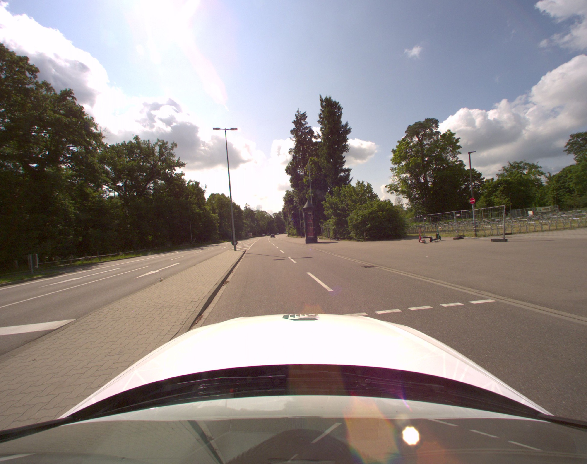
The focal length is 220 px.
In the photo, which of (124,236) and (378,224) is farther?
(124,236)

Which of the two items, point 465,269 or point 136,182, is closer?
point 465,269

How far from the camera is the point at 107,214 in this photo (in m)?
30.8

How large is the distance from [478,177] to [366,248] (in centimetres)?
6786

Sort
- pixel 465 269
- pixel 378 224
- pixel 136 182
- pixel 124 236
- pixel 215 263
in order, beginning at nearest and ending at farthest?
pixel 465 269 → pixel 215 263 → pixel 378 224 → pixel 124 236 → pixel 136 182

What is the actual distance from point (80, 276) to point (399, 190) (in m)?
52.4

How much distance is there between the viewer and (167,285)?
705 cm

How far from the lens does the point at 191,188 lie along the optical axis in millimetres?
49365

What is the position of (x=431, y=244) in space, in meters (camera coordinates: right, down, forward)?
(8.86, 0.87, 14.50)

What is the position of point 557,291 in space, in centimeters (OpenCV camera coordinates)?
(541, 124, 458)

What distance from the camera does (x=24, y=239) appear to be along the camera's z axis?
2028cm

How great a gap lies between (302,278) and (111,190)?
5626 cm

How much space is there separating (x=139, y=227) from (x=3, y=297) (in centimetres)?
3442

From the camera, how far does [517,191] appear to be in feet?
232

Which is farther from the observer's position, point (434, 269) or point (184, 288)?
point (434, 269)

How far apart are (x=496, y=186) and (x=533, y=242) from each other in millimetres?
85674

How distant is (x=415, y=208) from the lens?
45125mm

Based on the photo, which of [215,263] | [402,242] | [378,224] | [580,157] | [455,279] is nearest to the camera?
[455,279]

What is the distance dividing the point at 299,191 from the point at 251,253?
108ft

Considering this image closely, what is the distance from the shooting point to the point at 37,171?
87.9 feet

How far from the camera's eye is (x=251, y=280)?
7455 millimetres

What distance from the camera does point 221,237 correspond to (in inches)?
3063

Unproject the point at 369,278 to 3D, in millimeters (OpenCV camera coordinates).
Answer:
(2295, 1508, 7057)
